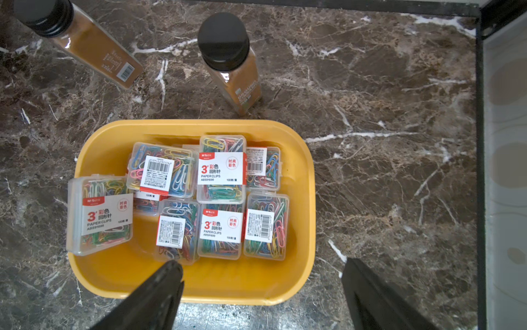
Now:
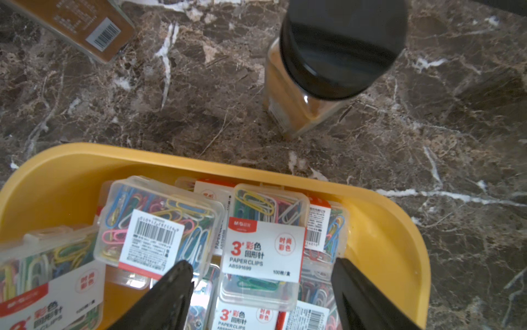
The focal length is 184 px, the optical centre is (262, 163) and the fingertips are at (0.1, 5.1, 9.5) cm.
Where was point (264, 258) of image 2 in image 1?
[221, 172]
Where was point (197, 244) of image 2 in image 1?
[183, 173]
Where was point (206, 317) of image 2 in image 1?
[197, 230]
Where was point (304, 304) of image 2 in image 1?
[257, 211]
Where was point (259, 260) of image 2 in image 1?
[218, 174]
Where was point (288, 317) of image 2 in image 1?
[248, 222]
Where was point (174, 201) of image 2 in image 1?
[169, 151]
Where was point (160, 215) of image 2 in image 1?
[161, 157]
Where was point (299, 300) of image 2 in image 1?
[254, 210]
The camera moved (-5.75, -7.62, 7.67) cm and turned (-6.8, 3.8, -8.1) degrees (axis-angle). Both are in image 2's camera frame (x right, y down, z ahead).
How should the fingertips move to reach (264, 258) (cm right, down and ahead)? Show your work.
Same point in image 1: (221, 172)
Lens distortion: small
With the camera's turn undone = (221, 172) rotated by (6.8, -3.8, 8.1) degrees = (209, 143)
Disparity in y = 143 - 258 = -115 px
Pixels from centre = 143 - 163 = -20 px
Depth = (focal length × move down - pixels from centre × move ahead) / disparity = (184 × (-7.62) - (-20) × 7.67) / (-115) = (-1402.08 - (-153.4)) / (-115) = -1248.68 / (-115) = 10.9 cm
Right of the camera ≈ 0.1 cm
Down from the camera ≈ 5.2 cm
From the fingertips = (right, down, depth) - fingertips = (0.1, 5.2, 10.9) - (0.1, 5.1, 9.5) = (0.0, 0.1, 1.4) cm
If I closed now, would that point be between the fingertips? maybe
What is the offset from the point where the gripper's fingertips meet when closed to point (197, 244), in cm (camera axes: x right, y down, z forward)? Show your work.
Same point in image 1: (183, 173)
Lens distortion: small
With the camera's turn undone = (183, 173) rotated by (6.8, -3.8, 8.1) degrees = (169, 139)
Disparity in y = 139 - 244 = -105 px
Pixels from centre = 139 - 163 = -24 px
Depth = (focal length × move down - pixels from centre × move ahead) / disparity = (184 × (-7.62) - (-24) × 7.67) / (-105) = (-1402.08 - (-184.08)) / (-105) = -1218 / (-105) = 11.6 cm
Right of the camera ≈ -4.1 cm
Down from the camera ≈ 4.7 cm
From the fingertips = (right, down, depth) - fingertips = (-4.1, 4.7, 11.6) - (0.1, 5.1, 9.5) = (-4.2, -0.4, 2.1) cm
If I closed now, would that point be between the fingertips? no
